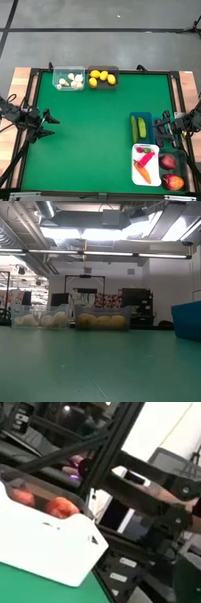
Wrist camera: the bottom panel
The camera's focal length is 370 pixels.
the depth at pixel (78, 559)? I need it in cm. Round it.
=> Approximately 54 cm
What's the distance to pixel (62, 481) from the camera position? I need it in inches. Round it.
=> Approximately 36 in
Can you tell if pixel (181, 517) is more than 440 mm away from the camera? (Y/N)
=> Y
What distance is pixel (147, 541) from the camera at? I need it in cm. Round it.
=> Approximately 94 cm
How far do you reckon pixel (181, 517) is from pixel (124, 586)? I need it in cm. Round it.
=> Approximately 21 cm
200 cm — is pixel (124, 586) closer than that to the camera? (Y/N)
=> Y
